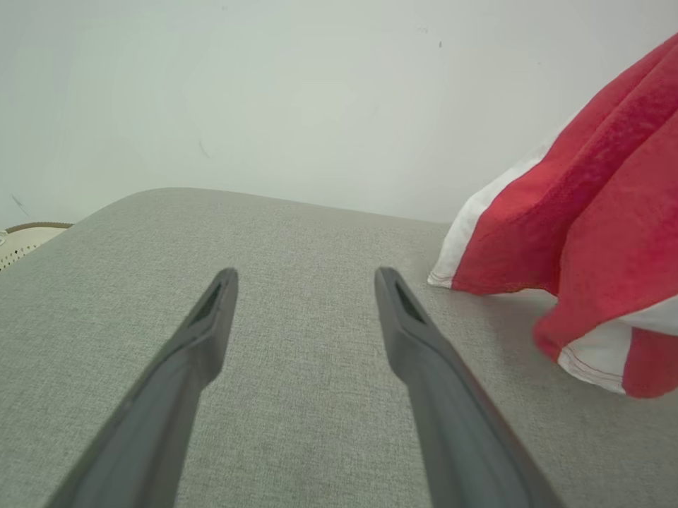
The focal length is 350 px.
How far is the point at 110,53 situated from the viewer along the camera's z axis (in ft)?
1.76

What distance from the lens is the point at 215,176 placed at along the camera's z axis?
63.1 centimetres

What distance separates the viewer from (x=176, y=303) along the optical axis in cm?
25.7

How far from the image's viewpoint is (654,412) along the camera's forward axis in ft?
0.82

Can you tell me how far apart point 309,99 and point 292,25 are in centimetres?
11.2

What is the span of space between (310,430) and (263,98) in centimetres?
53.5

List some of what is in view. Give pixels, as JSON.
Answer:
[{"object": "garment", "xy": [627, 212]}]

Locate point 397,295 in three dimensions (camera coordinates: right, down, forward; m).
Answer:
(0.015, 0.011, 0.095)

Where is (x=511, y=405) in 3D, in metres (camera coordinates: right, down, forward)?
(0.109, 0.097, 0.234)

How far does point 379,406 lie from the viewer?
0.22m

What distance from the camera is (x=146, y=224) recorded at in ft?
1.20

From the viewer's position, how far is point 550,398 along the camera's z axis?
0.24 m

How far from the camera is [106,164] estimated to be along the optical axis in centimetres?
62.3

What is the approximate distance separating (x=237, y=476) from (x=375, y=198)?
0.53 meters

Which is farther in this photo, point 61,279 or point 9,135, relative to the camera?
point 9,135

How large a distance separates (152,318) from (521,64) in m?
0.62

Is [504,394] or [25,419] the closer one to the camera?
[25,419]

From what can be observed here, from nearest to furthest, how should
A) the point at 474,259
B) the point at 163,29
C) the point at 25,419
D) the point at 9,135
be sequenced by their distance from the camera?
the point at 25,419, the point at 474,259, the point at 163,29, the point at 9,135
